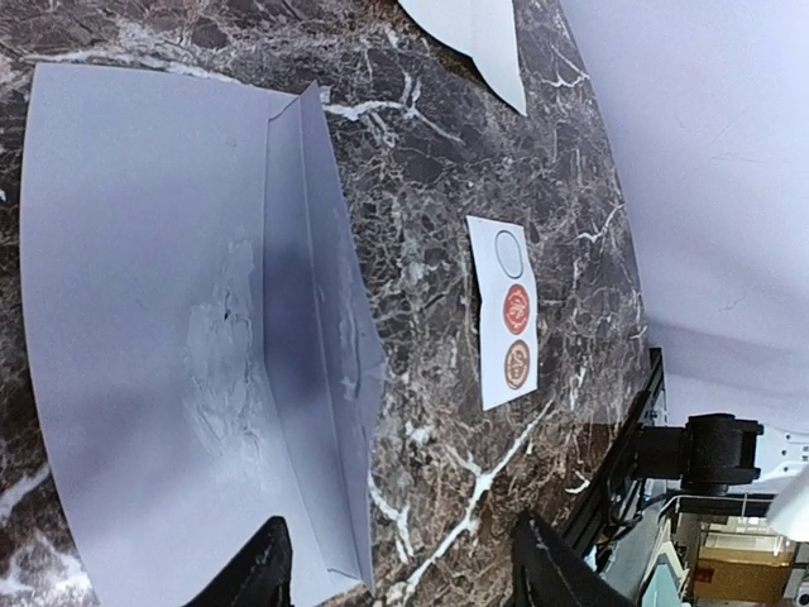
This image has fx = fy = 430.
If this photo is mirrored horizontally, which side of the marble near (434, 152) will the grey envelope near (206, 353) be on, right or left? right
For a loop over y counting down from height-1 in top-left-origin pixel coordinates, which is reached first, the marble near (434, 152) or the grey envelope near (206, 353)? the grey envelope
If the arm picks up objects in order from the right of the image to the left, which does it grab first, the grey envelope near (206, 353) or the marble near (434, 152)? the marble
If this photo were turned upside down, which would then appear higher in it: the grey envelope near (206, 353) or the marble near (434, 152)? the grey envelope
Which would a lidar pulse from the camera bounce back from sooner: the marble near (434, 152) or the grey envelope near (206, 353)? the grey envelope
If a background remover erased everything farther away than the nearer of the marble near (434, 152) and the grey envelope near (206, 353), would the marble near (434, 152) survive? no
